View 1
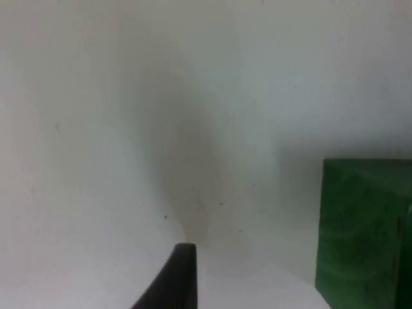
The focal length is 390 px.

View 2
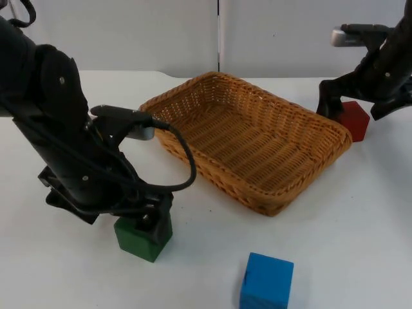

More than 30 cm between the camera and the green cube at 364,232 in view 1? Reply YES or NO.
NO
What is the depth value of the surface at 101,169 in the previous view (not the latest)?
13.4 cm.
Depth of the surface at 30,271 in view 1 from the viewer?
It's about 13.8 cm away.
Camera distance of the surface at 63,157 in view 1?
It's 13.2 cm away.
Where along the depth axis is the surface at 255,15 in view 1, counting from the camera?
Estimated at 13.0 cm.
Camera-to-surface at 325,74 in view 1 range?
Looks like 13.5 cm.
